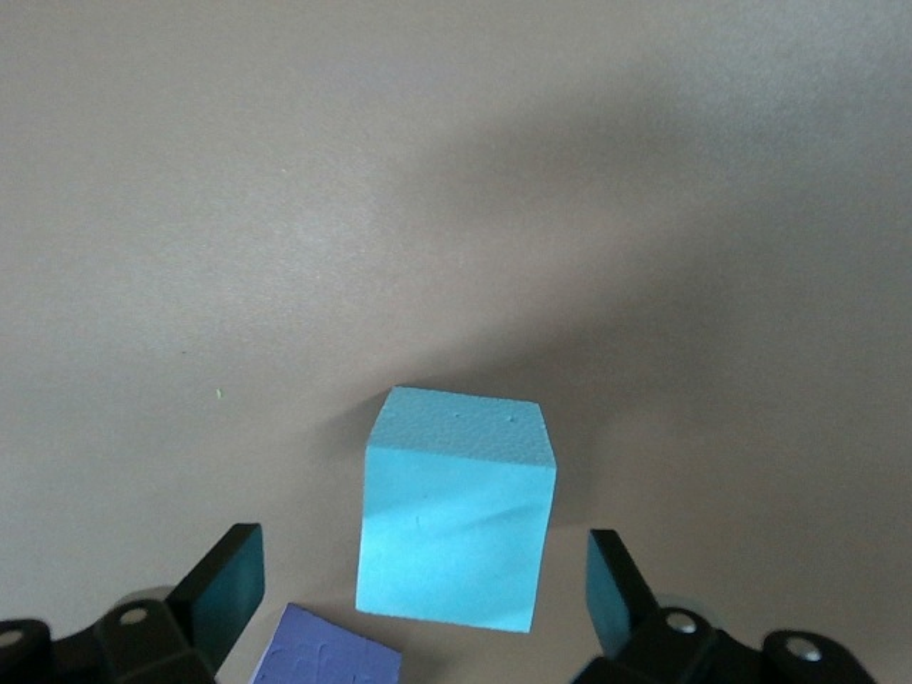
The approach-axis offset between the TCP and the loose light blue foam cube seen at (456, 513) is 11 mm.
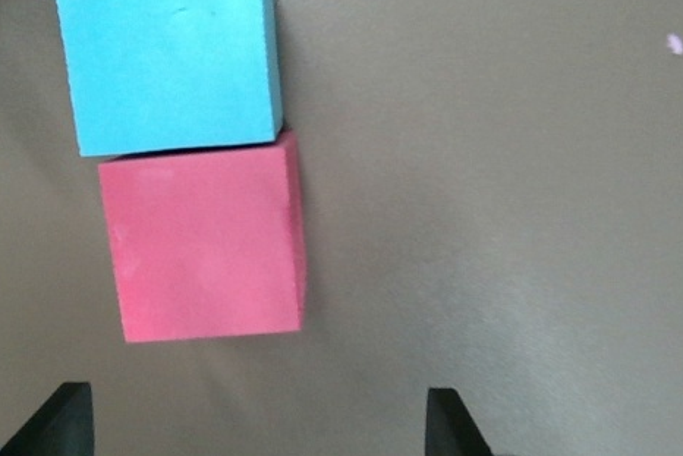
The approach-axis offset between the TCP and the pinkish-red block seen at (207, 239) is 23 mm.
